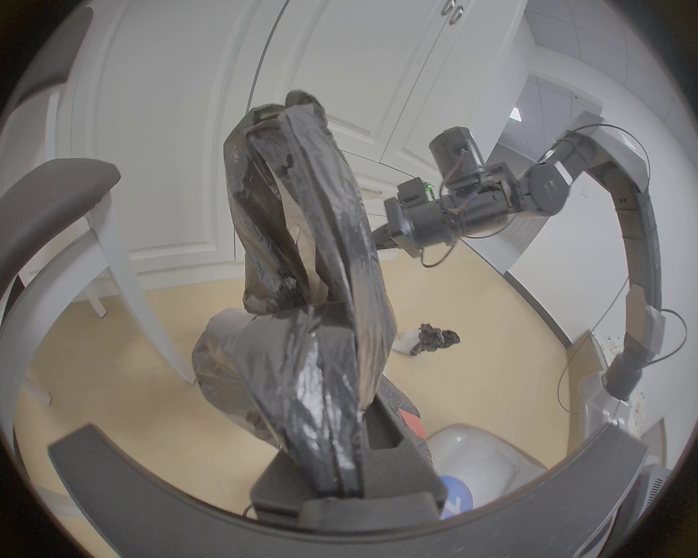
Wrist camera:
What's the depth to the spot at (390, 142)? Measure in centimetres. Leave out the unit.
49.4
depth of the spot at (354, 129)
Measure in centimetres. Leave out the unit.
41.9
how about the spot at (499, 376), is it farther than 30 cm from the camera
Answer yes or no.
Yes.
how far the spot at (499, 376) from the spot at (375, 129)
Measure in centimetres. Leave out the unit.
107.8
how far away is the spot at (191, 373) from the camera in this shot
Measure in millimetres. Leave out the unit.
300
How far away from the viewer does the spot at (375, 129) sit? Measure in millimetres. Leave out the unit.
443
